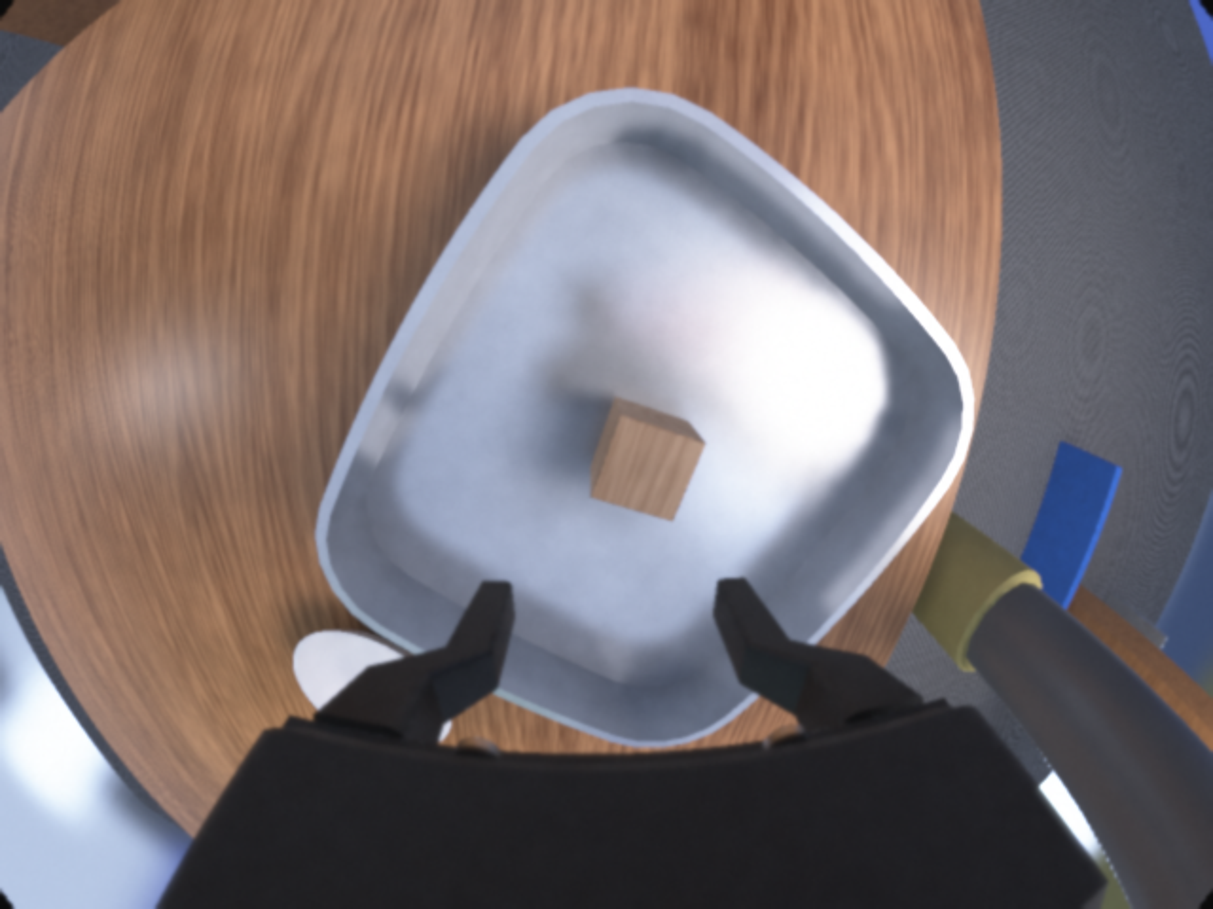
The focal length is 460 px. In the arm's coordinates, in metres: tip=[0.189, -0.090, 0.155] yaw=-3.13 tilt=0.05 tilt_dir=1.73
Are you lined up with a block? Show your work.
Block: at (645, 459)
Where the gripper would land: (604, 471)
Gap right in the image ≈ 0.015 m
Gap up in the image ≈ 0.004 m
Image right, in the arm's axes = (cos(yaw), sin(yaw)) = (cos(-3.13), sin(-3.13)) = (-1.000, -0.012)
Image up, in the arm's axes = (-sin(yaw), cos(yaw)) = (0.012, -1.000)
Move = gap right × image right + gap up × image up = 0.015 × (-1.000, -0.012) + 0.004 × (0.012, -1.000) = (-0.015, -0.004) m
New position = tip + move = (0.189, -0.090) + (-0.015, -0.004) = (0.174, -0.094) m
Distance to move = √((-0.015)² + (-0.004)²) = 0.016 m
Lined up (within 0.02 m)? 0.016 < 0.02, so yes
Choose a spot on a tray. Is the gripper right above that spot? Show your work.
Tray: at (673, 322)
Where the gripper would land: (604, 471)
Gap right in the image ≈ 0.029 m
Gap up in the image ≈ 0.051 m
Image right, in the arm's axes = (cos(yaw), sin(yaw)) = (cos(-3.13), sin(-3.13)) = (-1.000, -0.012)
Image up, in the arm's axes = (-sin(yaw), cos(yaw)) = (0.012, -1.000)
Move = gap right × image right + gap up × image up = 0.029 × (-1.000, -0.012) + 0.051 × (0.012, -1.000) = (-0.028, -0.051) m
New position = tip + move = (0.189, -0.090) + (-0.028, -0.051) = (0.161, -0.141) m
Distance to move = √((-0.028)² + (-0.051)²) = 0.058 m
Lined up (within 0.02 m)? 0.058 ≥ 0.02, so no
